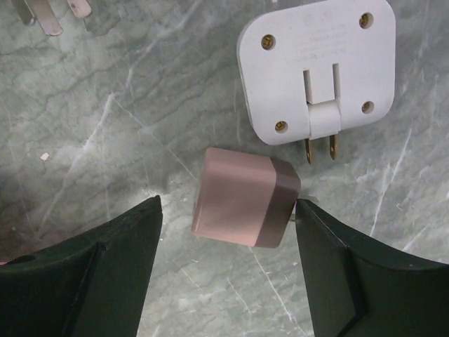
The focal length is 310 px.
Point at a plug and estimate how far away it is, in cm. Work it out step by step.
Position in the image: (317, 47)
Edges: (245, 96), (394, 66)
Size in the image = sqrt((394 - 245)**2 + (96 - 66)**2) = 152 px
Physical size ~ 6.5 cm
Depth = focal length * physical size / size in the image = 310 * 6.5 / 152 = 13.3 cm
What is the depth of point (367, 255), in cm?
7.7
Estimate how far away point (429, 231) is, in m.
0.195
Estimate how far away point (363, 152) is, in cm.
16.4
